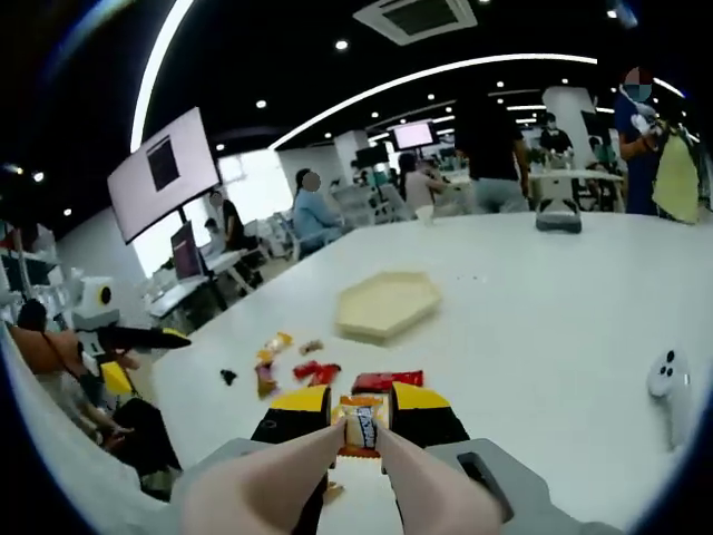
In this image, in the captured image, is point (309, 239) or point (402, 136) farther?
point (402, 136)

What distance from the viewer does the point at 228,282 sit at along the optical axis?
94.73 inches

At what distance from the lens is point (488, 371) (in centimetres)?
24.9

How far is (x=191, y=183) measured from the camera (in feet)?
2.155

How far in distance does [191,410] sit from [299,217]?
1959mm

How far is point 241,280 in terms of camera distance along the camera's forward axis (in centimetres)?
213.0

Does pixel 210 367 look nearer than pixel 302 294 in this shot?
Yes

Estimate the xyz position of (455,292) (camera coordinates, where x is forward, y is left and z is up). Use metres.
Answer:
(0.440, -0.186, -0.032)

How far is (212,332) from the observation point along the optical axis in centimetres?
57.7

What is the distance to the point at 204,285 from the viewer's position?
765 mm

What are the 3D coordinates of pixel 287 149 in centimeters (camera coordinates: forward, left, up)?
(532.7, 189.9, 329.6)

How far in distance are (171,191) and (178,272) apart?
428mm

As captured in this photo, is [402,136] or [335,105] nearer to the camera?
[402,136]

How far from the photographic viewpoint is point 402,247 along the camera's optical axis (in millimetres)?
777

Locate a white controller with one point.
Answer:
[671,385]

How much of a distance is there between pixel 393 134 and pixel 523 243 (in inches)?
104.80

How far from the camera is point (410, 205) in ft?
7.578

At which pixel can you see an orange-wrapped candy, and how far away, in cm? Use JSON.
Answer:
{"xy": [359, 426], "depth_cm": 9.2}

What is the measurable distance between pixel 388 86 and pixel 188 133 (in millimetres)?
3825
